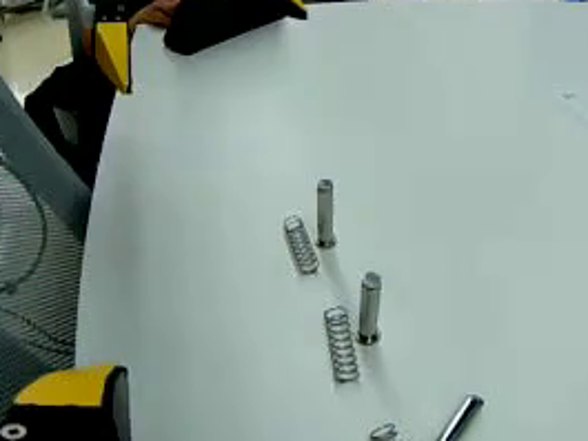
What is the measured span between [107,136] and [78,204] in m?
0.116

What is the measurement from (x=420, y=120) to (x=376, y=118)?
0.164ft

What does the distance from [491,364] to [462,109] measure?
342mm

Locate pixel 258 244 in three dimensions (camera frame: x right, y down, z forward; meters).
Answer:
(-0.028, 0.019, 0.368)

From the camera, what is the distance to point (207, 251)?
1.196 feet

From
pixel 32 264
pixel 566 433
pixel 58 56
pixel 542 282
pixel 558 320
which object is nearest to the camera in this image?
pixel 566 433

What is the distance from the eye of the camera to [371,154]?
45.6 cm

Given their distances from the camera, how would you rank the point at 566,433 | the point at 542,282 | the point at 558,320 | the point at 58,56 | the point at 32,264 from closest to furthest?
the point at 566,433
the point at 558,320
the point at 542,282
the point at 32,264
the point at 58,56

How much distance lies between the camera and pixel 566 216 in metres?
0.368

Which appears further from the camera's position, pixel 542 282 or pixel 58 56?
pixel 58 56

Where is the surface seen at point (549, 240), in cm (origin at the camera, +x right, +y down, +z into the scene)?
(20.9, 2.2, 34.8)

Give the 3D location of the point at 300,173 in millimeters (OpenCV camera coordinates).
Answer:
(6, -43, 437)

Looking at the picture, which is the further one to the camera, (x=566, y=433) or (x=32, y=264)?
(x=32, y=264)

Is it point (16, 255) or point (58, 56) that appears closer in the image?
point (16, 255)

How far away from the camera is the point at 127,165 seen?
0.458 meters

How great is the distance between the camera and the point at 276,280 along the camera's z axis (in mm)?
340

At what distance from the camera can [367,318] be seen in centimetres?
27.9

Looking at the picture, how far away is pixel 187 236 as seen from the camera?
378 millimetres

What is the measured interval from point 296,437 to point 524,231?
0.818ft

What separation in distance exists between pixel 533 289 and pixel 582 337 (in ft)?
0.179

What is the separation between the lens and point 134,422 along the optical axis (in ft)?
0.843

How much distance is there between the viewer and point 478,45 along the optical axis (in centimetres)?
68.0

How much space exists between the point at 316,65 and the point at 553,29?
1.710 ft
